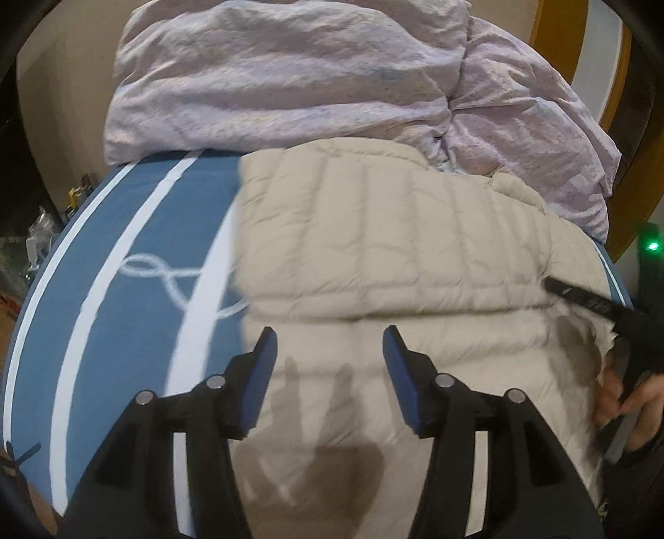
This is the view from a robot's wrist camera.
Could you check if the blue striped sheet seen at x=137, y=232 is closer to the camera than 100 millimeters? Yes or no? -> no
Estimate the distance that separates the blue striped sheet seen at x=137, y=232 and point x=526, y=299. [millimeters] -> 418
Need depth of point x=317, y=205 from the camera. [millimeters] -> 203
hey which is further back, point x=148, y=115 or point x=526, y=299 -> point x=148, y=115
